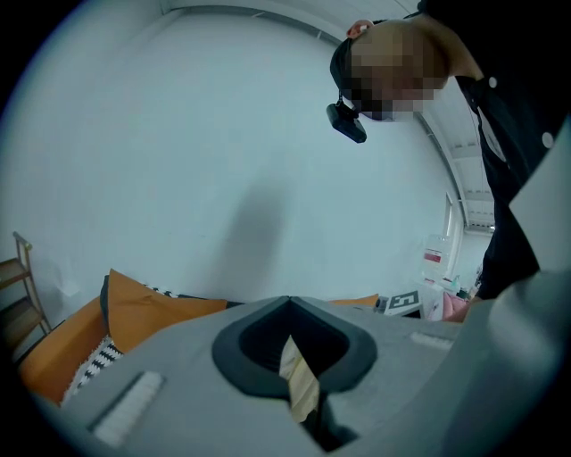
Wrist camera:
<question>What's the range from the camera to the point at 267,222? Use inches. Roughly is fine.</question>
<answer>23 in</answer>
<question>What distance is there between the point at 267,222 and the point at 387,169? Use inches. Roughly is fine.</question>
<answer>36 in</answer>
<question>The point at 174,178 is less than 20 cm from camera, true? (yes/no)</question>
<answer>No</answer>
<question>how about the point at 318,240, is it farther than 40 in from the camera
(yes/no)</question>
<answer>No</answer>
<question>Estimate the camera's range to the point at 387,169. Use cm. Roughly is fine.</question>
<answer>78 cm</answer>
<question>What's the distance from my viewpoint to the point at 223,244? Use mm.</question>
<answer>525 mm</answer>
